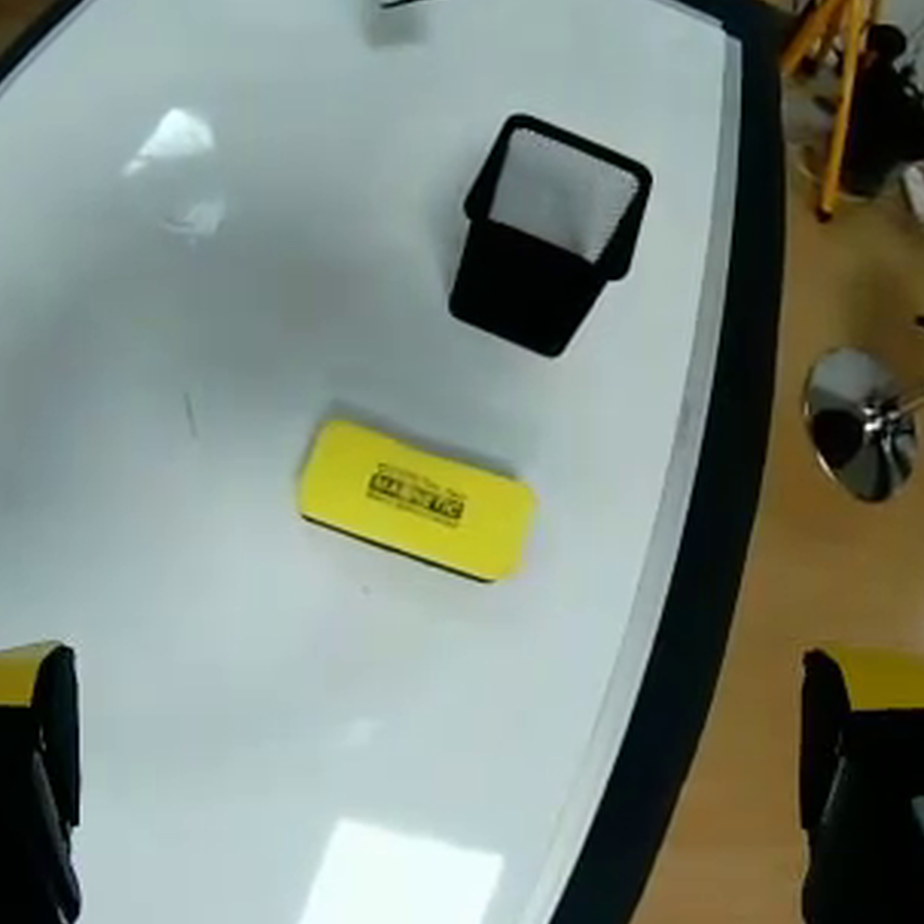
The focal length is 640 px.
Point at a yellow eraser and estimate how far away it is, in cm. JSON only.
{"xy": [455, 516], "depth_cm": 29.8}
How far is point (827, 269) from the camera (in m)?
1.456
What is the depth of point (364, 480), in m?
0.301
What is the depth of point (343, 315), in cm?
36.2
